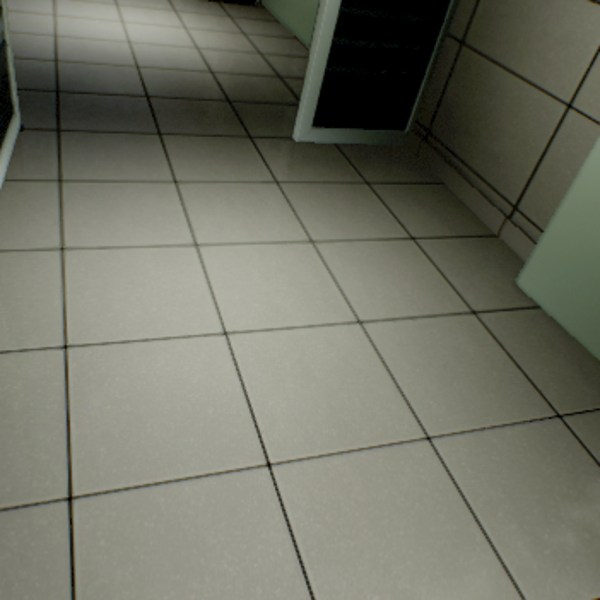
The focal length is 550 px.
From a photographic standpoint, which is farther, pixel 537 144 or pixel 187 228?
pixel 537 144

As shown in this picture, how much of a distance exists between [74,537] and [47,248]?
1.10 metres

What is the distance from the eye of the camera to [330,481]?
1.47 m

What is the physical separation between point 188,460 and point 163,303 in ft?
2.03

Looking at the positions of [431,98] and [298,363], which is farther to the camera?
[431,98]

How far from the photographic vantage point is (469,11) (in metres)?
2.81

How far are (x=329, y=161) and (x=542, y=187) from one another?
1068mm

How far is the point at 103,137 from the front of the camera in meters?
2.67

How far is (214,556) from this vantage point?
1.25 meters

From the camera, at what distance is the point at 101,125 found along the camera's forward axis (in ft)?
9.05

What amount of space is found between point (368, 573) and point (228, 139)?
229 cm

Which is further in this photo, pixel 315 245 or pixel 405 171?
pixel 405 171

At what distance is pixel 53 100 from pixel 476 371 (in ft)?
8.36

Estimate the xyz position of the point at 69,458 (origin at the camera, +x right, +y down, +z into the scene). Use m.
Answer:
(-0.58, 0.40, 1.35)

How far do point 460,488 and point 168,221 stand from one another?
146 centimetres

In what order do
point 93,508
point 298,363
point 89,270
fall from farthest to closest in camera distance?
point 89,270, point 298,363, point 93,508

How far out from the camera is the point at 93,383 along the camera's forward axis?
1534mm

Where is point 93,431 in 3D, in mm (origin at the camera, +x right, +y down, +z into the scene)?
(-550, 347, 1420)

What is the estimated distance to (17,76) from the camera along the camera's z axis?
9.91 feet

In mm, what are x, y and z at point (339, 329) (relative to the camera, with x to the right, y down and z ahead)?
(133, 100, 1946)

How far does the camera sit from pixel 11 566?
114 centimetres

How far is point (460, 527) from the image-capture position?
1.46 m

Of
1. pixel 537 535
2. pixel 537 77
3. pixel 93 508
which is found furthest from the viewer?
pixel 537 77
